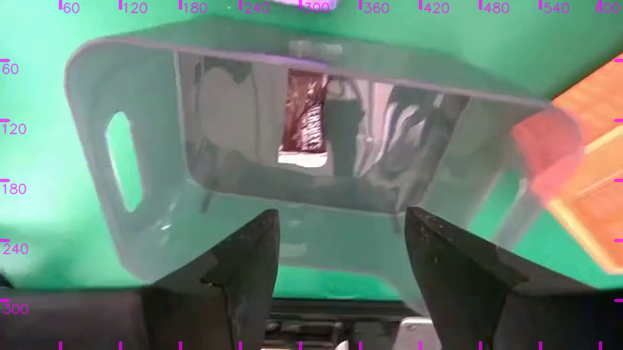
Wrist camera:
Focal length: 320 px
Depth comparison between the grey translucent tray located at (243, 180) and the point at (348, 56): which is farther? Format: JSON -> {"value": "grey translucent tray located at (243, 180)"}
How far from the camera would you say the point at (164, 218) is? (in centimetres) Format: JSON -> {"value_cm": 19.9}
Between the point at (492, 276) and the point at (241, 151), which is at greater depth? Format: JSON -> {"value": "point at (241, 151)"}
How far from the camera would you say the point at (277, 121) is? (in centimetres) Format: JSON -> {"value_cm": 20.7}
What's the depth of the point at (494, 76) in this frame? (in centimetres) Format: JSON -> {"value_cm": 18.6}
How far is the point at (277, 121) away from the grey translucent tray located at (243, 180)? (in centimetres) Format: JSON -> {"value_cm": 5.5}
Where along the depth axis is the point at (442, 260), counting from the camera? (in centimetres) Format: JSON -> {"value_cm": 8.2}
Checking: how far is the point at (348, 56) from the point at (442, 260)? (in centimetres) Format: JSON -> {"value_cm": 9.2}
